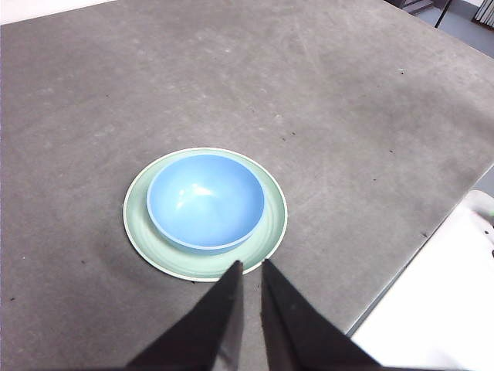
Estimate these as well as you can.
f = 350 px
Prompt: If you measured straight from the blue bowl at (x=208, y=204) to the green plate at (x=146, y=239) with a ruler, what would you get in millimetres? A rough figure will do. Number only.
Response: 91

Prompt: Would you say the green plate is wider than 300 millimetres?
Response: No

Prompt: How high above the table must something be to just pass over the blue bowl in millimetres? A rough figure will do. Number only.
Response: 42

